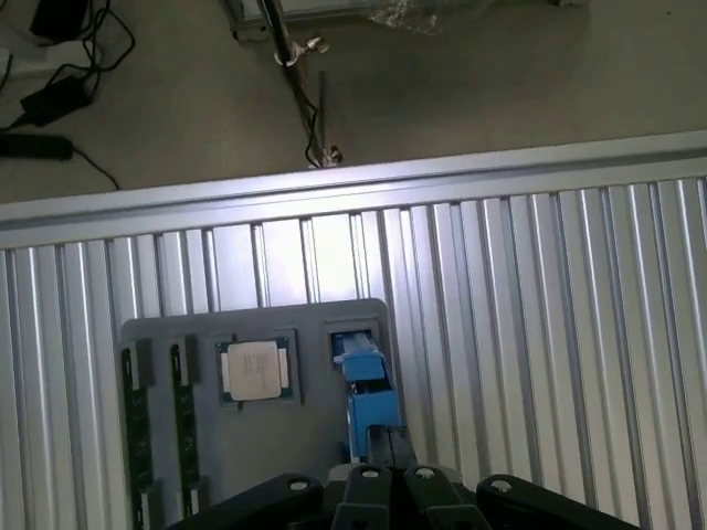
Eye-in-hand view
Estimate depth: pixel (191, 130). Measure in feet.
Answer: 4.0ft
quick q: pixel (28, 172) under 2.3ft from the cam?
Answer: no
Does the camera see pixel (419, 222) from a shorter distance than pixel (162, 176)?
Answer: yes
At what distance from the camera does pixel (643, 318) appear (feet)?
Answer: 1.1ft
